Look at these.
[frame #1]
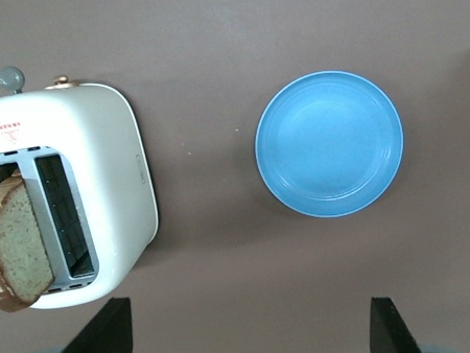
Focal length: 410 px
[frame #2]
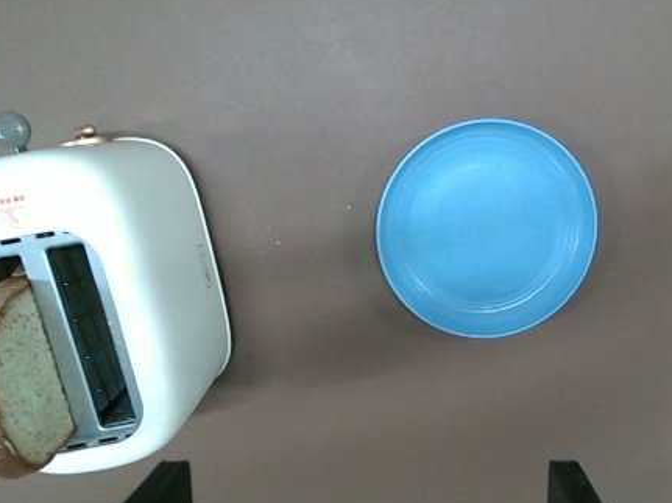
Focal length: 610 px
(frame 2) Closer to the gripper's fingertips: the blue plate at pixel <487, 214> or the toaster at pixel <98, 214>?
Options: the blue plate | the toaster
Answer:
the toaster
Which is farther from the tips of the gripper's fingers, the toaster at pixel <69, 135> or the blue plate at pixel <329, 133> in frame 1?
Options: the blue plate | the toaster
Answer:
the blue plate
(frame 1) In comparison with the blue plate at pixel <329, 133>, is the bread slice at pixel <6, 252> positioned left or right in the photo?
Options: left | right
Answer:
left
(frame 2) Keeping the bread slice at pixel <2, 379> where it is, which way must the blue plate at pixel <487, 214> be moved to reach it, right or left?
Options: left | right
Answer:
left
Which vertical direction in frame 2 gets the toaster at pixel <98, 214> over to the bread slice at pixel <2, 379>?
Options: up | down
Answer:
down
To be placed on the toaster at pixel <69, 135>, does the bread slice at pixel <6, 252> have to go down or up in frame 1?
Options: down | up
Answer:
up
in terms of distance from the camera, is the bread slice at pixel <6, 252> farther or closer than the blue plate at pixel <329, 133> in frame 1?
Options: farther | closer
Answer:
closer
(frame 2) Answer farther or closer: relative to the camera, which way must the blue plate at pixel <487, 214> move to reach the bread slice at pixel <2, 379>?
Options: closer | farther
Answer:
closer
